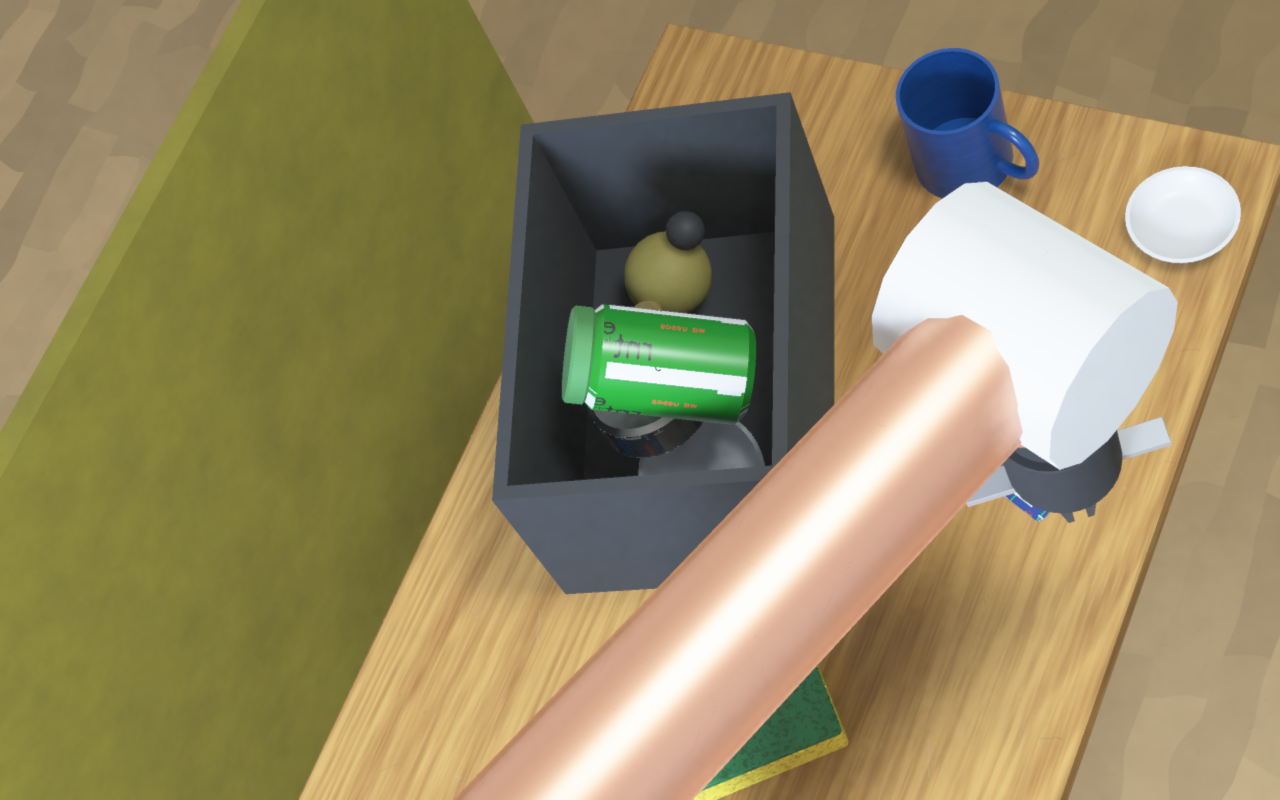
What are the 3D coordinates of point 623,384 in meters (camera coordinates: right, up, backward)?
(-0.011, 0.010, -1.448)

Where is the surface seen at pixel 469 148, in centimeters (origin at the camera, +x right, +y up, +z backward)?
(-15.7, 23.2, -199.6)

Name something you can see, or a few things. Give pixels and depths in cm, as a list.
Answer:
- ball [667,275]: 161.0 cm

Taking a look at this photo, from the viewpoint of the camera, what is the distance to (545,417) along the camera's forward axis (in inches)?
60.59

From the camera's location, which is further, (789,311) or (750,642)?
(789,311)

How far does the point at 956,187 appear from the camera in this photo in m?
1.630

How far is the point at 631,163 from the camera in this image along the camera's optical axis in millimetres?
1597

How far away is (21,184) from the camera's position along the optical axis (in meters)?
3.091

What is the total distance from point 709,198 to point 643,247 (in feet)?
0.210

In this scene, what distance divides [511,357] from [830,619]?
0.508 metres

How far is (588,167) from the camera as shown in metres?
1.604

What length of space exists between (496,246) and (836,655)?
0.722 m

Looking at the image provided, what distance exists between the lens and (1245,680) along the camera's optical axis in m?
2.313

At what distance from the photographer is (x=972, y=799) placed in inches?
56.61

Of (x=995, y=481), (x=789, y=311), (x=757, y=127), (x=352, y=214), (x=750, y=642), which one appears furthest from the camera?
(x=352, y=214)

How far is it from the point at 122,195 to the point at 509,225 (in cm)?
111.1

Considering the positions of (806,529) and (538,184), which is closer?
(806,529)

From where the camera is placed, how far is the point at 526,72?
2.942m
